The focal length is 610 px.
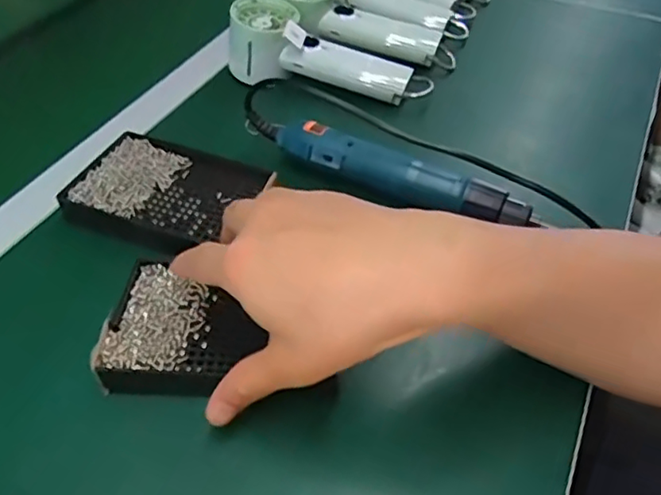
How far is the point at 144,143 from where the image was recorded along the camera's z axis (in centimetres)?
49.0

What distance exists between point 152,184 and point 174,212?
0.035 metres

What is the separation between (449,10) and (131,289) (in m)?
0.474

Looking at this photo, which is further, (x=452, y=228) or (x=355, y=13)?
(x=355, y=13)

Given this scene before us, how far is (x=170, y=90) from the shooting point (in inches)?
24.35

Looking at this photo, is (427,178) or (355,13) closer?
(427,178)

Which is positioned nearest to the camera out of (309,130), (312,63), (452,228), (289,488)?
(452,228)

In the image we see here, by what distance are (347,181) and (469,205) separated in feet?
0.317

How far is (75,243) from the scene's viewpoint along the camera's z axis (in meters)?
0.434

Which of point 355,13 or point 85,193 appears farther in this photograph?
point 355,13

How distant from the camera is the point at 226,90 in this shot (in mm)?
593

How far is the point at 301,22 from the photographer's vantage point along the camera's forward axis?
56.7 centimetres

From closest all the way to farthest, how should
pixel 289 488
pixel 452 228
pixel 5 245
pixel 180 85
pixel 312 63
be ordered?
pixel 452 228 < pixel 289 488 < pixel 5 245 < pixel 312 63 < pixel 180 85

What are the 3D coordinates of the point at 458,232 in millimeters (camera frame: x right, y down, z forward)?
(60, -7, 283)

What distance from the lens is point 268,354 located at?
0.296 metres

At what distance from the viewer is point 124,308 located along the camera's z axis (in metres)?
0.375

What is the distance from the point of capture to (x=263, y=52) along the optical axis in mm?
561

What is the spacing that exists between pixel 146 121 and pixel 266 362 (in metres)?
0.379

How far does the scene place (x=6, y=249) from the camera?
427mm

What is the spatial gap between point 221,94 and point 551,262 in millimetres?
396

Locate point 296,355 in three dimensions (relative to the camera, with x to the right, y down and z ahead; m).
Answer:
(-0.016, 0.052, 0.290)

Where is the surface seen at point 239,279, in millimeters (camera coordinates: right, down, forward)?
(-43, 15, 285)

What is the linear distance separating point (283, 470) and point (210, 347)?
0.084 metres
